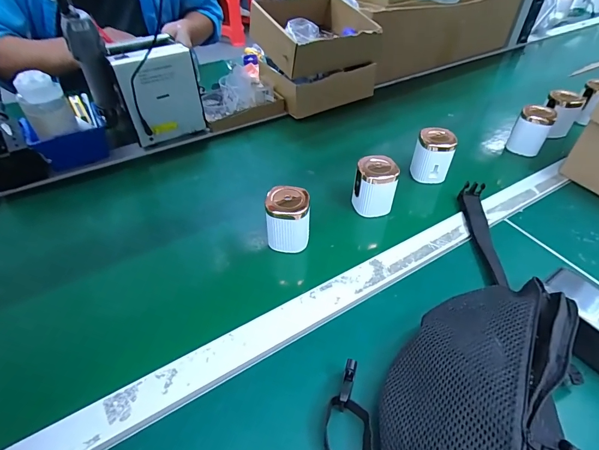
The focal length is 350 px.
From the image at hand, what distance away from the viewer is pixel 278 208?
0.441 metres

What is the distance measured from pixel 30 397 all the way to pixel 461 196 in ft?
2.871

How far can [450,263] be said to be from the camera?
462mm

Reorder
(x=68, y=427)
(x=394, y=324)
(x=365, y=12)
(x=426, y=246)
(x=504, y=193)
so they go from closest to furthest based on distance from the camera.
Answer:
(x=68, y=427) → (x=394, y=324) → (x=426, y=246) → (x=504, y=193) → (x=365, y=12)

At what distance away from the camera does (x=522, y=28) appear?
101.1 cm

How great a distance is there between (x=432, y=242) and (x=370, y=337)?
0.179 m

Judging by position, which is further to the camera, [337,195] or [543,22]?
[543,22]

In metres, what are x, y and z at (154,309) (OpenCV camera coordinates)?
(-0.343, 0.199, 0.837)

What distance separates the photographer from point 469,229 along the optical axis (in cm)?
49.4

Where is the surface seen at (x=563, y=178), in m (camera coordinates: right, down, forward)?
(0.437, -0.076, 0.586)

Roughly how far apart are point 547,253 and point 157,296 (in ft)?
2.503

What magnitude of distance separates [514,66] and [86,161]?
1205 millimetres

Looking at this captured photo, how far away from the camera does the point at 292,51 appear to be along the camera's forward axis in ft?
2.132

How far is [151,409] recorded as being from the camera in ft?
1.080

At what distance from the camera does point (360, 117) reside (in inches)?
28.64

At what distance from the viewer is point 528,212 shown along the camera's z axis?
1.729 ft

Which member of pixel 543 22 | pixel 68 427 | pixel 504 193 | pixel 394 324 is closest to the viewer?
pixel 68 427

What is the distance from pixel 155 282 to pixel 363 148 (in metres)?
0.554

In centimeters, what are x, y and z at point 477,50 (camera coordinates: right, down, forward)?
(49.0, -48.0, 97.4)

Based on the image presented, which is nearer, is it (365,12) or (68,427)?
(68,427)

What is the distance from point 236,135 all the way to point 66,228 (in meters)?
0.362

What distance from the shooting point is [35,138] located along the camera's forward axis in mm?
573

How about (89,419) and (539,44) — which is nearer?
(89,419)
